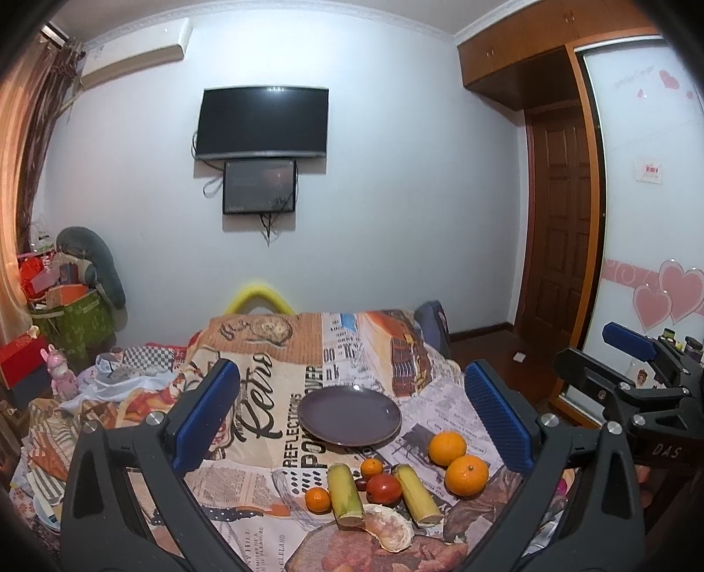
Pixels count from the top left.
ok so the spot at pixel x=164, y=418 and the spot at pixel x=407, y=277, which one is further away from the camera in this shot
spot at pixel x=407, y=277
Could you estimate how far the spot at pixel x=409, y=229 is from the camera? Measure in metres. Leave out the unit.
1.69
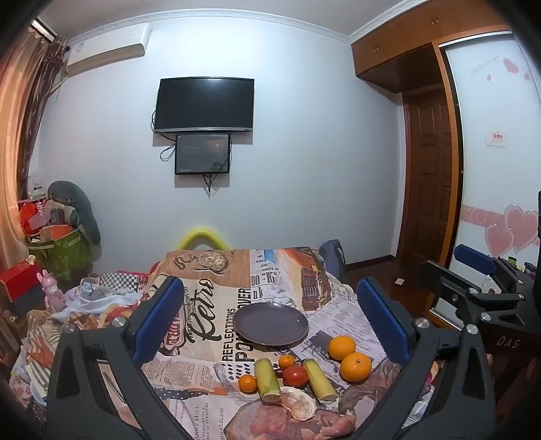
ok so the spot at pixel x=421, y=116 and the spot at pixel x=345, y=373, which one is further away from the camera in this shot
spot at pixel x=421, y=116
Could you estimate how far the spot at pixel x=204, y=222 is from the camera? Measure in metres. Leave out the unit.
1.51
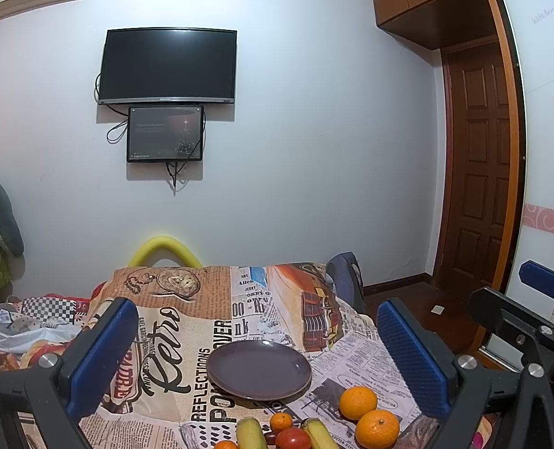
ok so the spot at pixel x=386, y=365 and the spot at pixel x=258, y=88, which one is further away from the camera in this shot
spot at pixel x=258, y=88
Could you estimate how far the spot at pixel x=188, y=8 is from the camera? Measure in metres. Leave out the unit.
1.24
